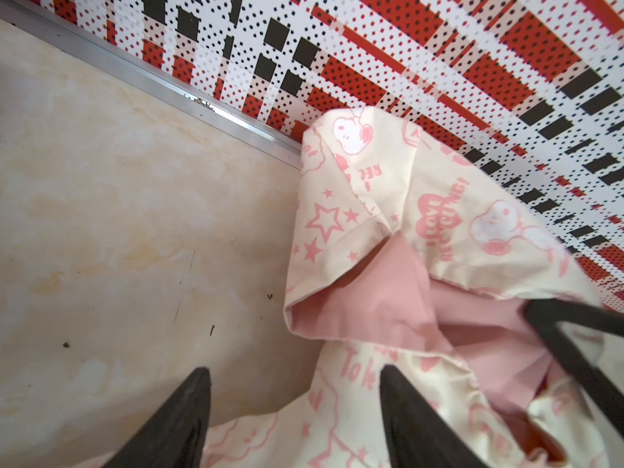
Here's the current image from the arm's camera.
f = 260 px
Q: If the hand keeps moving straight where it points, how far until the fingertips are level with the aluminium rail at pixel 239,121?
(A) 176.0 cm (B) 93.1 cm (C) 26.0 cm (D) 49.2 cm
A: C
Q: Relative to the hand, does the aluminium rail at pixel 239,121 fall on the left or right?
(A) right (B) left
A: B
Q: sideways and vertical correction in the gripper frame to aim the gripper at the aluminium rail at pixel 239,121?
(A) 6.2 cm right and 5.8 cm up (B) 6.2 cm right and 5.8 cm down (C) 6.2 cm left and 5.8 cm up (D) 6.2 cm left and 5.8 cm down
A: C
